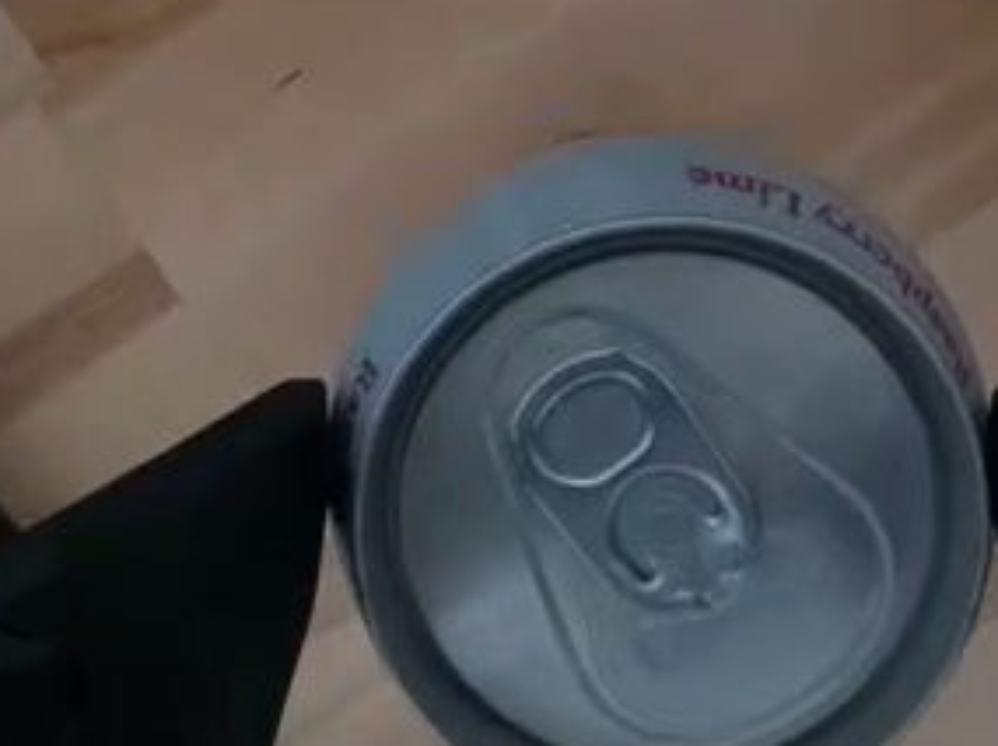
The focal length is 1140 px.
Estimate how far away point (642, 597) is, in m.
0.098
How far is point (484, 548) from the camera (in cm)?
9.8
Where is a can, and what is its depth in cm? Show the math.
Position in the image: (660, 397)
Edge pixels: (343, 490), (977, 472)
Size in pixels = √((977 - 343)² + (490 - 472)²) = 634 px
Actual size ≈ 5.5 cm
Distance = focal length · actual size / size in pixels = 1140 · 5.5 / 634 = 9.9 cm
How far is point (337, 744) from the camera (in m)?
0.218
